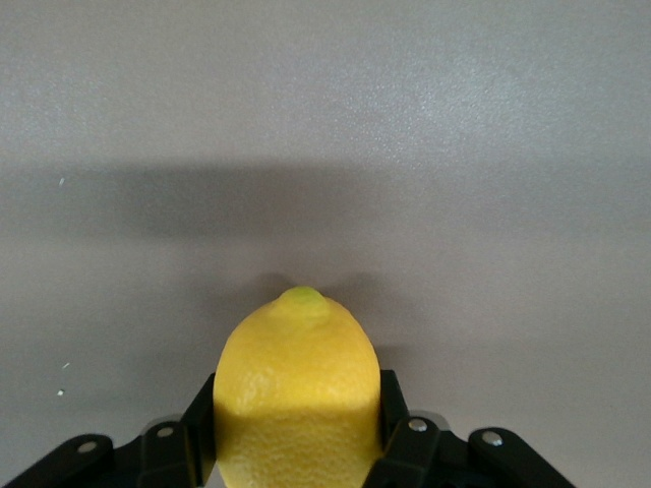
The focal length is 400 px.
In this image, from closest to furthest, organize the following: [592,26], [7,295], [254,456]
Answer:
1. [254,456]
2. [592,26]
3. [7,295]

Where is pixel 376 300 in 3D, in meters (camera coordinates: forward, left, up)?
(0.173, -0.021, -0.024)

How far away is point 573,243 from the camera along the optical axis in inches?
6.54

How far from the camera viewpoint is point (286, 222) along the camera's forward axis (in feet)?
0.544

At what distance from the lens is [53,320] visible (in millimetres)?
178

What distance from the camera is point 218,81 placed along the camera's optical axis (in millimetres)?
153

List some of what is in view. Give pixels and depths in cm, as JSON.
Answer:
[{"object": "lemon", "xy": [296, 386], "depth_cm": 12.8}]

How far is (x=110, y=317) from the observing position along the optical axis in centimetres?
17.7

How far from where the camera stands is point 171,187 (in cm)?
16.3

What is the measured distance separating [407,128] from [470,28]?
4.3 cm

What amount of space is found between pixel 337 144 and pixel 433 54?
50 mm

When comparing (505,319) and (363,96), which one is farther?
(505,319)

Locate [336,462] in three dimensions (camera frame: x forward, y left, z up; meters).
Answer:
(0.125, -0.003, -0.069)

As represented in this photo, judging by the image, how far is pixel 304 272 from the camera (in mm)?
171

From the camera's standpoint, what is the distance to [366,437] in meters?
0.131

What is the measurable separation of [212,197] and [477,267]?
11.7 centimetres

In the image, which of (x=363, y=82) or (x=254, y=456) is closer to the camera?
(x=254, y=456)
